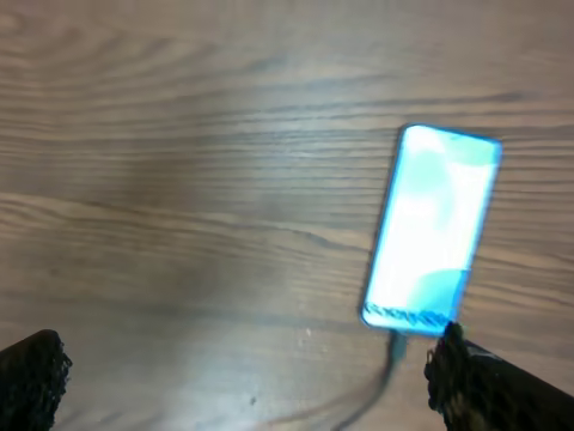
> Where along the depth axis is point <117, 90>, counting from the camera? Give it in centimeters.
26.6 centimeters
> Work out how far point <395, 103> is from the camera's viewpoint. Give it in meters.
0.297 meters
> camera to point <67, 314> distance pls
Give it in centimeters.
28.0 centimeters
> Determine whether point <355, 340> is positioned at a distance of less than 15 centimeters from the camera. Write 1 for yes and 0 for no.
0
